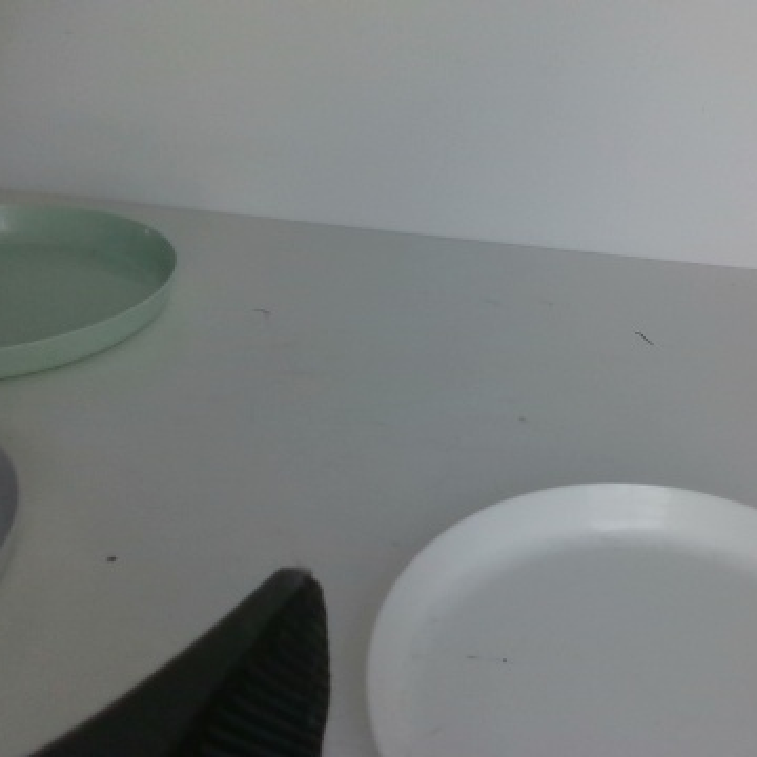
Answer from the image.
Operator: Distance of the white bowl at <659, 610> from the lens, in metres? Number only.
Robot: 0.354
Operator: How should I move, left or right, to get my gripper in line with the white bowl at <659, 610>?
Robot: right
